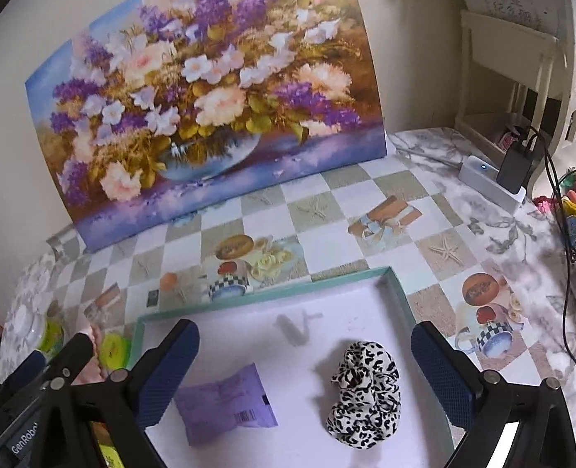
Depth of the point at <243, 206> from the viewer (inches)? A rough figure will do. 15 in.
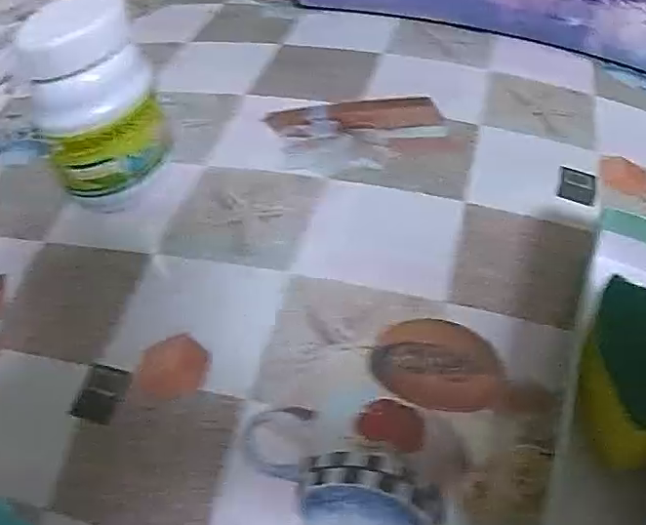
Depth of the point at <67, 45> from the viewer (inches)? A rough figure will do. 9 in.
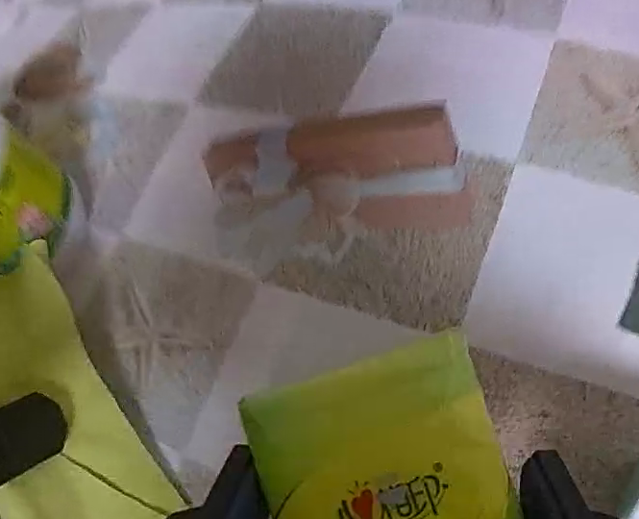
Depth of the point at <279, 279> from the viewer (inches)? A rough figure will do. 8 in.
